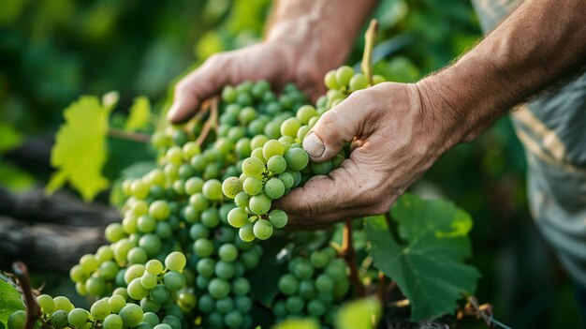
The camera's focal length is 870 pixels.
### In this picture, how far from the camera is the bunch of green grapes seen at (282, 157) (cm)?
59.7 centimetres

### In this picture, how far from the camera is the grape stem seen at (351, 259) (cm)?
69.7 centimetres

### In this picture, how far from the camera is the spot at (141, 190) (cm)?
71.8 centimetres

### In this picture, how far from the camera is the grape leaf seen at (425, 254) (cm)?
72.2 centimetres

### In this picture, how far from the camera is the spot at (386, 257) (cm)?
68.8 centimetres

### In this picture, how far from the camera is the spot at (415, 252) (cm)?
71.8 centimetres

